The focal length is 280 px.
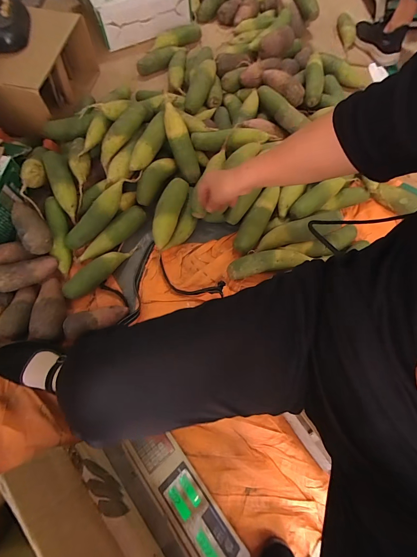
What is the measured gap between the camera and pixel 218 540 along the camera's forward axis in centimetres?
51.6

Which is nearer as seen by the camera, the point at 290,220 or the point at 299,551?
the point at 299,551

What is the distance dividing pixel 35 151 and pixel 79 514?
0.851 meters

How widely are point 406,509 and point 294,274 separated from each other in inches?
10.63

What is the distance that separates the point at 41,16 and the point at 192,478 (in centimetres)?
131.9

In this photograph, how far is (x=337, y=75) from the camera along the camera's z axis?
1012 millimetres

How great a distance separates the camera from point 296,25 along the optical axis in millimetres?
1036

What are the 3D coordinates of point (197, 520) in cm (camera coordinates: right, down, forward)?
(-2.0, 44.6, 52.2)

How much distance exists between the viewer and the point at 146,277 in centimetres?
74.1

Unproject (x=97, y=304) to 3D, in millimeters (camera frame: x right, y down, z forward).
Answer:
(-287, 67, 728)

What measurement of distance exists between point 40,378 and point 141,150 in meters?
0.586

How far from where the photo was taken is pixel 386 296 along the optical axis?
0.866 feet

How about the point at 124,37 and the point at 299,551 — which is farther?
the point at 124,37

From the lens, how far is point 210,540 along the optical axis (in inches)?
20.21

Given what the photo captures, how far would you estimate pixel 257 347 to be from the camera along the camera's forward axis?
1.059 feet

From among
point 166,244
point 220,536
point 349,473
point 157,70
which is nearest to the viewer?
point 349,473

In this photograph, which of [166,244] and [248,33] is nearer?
[166,244]

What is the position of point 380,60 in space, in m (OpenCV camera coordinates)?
(0.646, -0.815, 1.061)

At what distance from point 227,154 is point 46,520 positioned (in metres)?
0.823

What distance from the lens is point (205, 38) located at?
1.091 meters

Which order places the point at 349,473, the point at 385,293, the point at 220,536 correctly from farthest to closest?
the point at 220,536, the point at 349,473, the point at 385,293

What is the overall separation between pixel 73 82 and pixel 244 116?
68.6cm

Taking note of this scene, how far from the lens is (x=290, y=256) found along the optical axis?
0.713m
